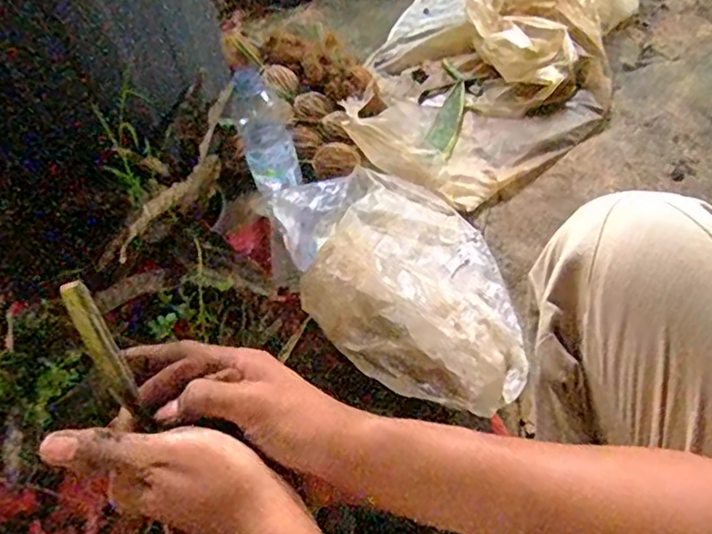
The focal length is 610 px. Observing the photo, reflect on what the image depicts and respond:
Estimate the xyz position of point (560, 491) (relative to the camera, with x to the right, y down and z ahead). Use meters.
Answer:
(0.110, 0.119, 0.319)

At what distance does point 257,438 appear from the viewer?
1.041ft

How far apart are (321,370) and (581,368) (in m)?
0.413

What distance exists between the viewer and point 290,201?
0.822 meters

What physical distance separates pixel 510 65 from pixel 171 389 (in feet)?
2.664

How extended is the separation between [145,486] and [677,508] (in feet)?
0.866

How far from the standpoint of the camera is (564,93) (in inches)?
36.82

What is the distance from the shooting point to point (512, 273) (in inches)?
31.73

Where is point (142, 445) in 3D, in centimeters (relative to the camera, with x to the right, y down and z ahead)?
(-10.1, 8.5, 30.3)

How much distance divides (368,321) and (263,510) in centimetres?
44.7

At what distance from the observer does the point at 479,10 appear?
37.58 inches

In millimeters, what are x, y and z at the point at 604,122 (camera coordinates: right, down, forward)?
(394, -228, 919)

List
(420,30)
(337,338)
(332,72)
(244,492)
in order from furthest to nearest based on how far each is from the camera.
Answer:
(420,30)
(332,72)
(337,338)
(244,492)

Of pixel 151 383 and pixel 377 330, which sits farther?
pixel 377 330

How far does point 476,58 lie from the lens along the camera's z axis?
1019 millimetres

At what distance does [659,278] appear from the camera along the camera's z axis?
35.1 centimetres

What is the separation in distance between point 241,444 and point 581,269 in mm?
226

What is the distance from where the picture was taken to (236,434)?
0.322 metres

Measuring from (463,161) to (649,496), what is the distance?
0.669 m

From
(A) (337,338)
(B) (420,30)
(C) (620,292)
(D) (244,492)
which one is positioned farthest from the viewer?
(B) (420,30)

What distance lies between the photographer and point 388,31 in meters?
1.138

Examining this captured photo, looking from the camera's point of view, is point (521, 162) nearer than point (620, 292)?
No

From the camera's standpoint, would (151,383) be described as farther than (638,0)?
No
